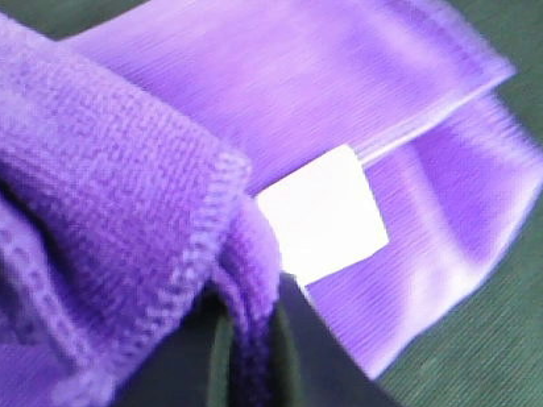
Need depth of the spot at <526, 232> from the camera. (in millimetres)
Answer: 212
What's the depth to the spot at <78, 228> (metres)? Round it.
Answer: 0.10
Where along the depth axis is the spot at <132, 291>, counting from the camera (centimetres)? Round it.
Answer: 9
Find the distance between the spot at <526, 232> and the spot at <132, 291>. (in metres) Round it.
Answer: 0.15
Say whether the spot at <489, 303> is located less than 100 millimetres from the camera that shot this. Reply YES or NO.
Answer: NO.
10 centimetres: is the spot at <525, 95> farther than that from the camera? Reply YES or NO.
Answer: YES.
